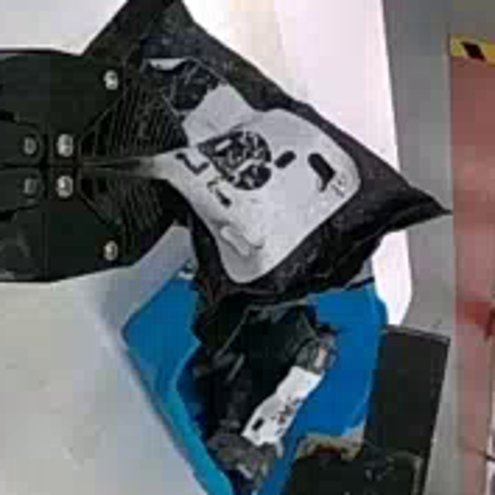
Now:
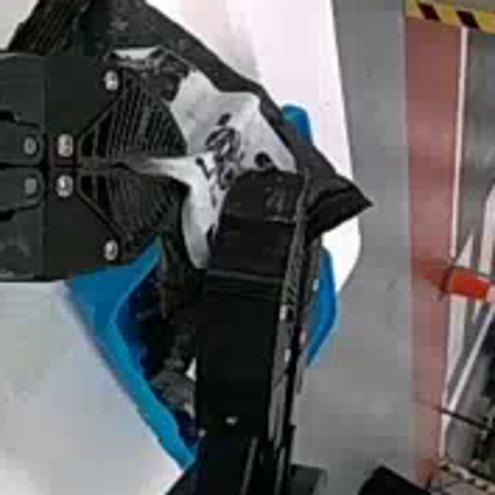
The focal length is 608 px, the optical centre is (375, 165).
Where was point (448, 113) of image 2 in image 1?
[493, 150]
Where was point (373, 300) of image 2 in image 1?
hidden
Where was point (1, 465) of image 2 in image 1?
out of view
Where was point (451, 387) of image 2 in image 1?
out of view
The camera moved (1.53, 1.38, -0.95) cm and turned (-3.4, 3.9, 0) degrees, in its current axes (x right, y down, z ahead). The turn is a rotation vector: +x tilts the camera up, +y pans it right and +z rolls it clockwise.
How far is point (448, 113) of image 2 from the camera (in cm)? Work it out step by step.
In image 1: (493, 150)
Lens distortion: small
Corrected for the turn = (493, 150) rotated by (3.4, -3.9, 0) degrees = (451, 114)
Shift in x = 451 − 448 = 3 px, too small to triangulate
Estimated depth ≈ 390.6 cm
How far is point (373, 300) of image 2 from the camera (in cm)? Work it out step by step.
In image 1: hidden, so can't triangulate
Estimated depth ≈ 360.5 cm
